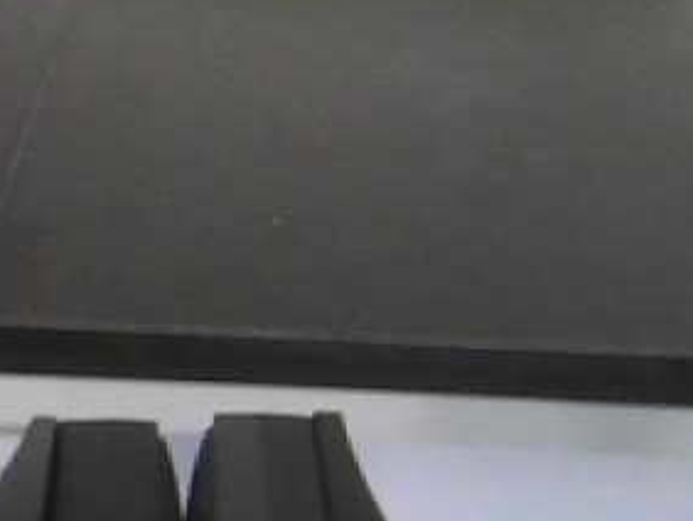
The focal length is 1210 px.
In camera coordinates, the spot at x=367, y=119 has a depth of 63 cm.
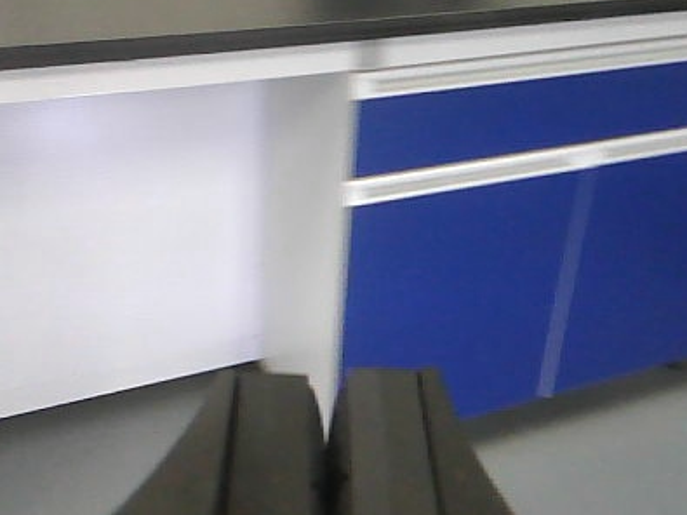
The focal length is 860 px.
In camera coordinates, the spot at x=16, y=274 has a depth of 133 cm.
